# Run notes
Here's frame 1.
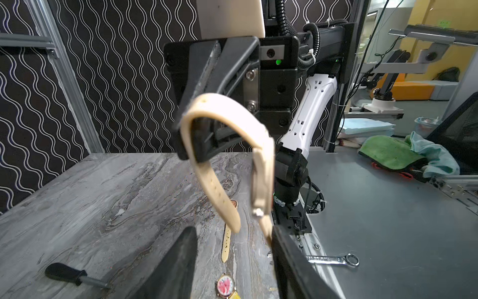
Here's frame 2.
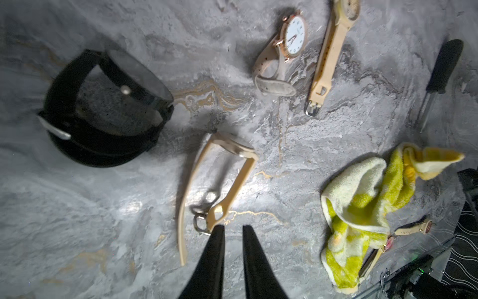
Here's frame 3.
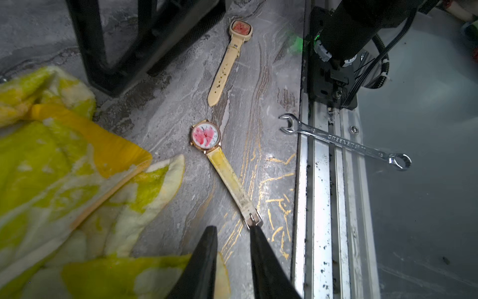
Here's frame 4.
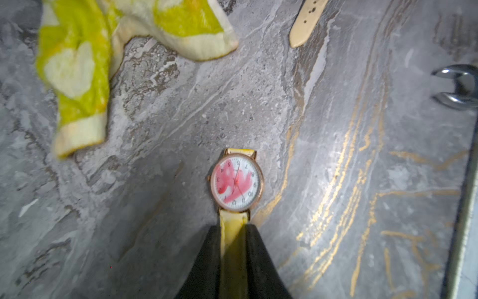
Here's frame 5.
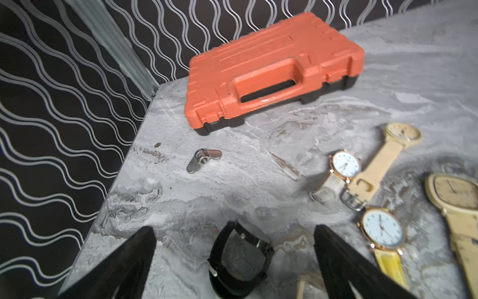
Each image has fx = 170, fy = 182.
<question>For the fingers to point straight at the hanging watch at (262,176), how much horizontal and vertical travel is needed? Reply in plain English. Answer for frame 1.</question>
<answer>Aiming the tool tip at the hanging watch at (262,176) without moving forward requires 0.4 inches to the right and 2.0 inches up.</answer>
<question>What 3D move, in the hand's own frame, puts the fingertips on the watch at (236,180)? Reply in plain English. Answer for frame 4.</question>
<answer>To touch the watch at (236,180), the robot must shift its gripper 0.0 inches to the right, 1.0 inches up and 0.6 inches forward.</answer>
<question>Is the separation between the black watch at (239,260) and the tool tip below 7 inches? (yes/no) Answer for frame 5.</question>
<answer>yes</answer>
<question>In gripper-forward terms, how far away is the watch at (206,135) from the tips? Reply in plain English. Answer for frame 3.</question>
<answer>Projected onto the approach axis, the distance from the fingertips to the watch at (206,135) comes to 4.1 inches.</answer>
